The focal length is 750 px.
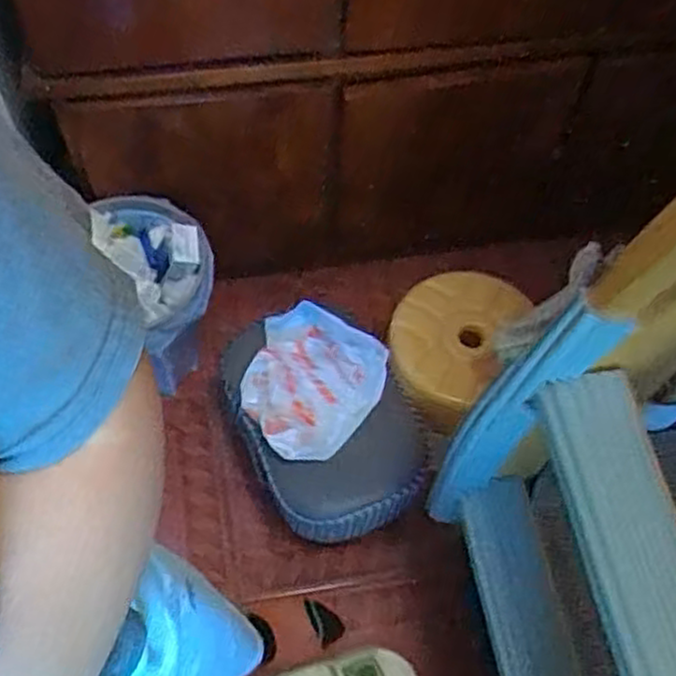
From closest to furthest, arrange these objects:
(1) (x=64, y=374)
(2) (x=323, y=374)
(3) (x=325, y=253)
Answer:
(1) (x=64, y=374)
(2) (x=323, y=374)
(3) (x=325, y=253)

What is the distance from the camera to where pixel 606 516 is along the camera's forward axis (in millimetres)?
646

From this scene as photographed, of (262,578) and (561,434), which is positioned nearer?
(561,434)

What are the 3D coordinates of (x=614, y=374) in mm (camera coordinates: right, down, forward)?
(244, 33, 668)

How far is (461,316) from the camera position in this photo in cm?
118.3

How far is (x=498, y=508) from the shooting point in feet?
2.975

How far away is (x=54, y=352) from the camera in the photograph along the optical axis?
21.3cm

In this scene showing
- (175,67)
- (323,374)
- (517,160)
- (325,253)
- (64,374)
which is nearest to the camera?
(64,374)

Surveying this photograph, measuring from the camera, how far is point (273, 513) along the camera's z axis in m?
1.236

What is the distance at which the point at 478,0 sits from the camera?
983 millimetres

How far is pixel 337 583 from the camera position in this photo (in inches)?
46.84

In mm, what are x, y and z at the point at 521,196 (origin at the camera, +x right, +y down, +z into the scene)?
(343, -264, 1434)

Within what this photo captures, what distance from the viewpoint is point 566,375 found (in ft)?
2.155

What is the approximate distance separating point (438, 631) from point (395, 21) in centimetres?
89.2

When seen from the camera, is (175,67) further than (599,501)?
Yes

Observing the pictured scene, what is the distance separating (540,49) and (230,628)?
0.905 metres

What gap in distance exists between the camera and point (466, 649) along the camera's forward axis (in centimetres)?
114.3

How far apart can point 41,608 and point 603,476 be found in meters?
0.539

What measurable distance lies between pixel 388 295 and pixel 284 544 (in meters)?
0.508

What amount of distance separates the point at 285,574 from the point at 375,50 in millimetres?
804

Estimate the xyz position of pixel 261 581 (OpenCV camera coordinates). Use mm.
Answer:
(-125, 397, 1194)

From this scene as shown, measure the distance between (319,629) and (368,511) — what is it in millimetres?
212

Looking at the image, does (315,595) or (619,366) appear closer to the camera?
(619,366)
